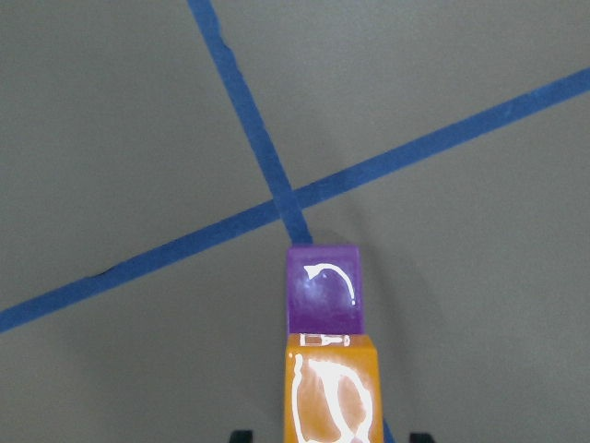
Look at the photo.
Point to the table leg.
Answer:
not visible
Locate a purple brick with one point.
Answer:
(323, 291)
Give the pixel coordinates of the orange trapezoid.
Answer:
(332, 393)
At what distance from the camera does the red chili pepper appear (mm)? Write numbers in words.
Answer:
not visible
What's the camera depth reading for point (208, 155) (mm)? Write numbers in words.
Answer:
two hundred four millimetres
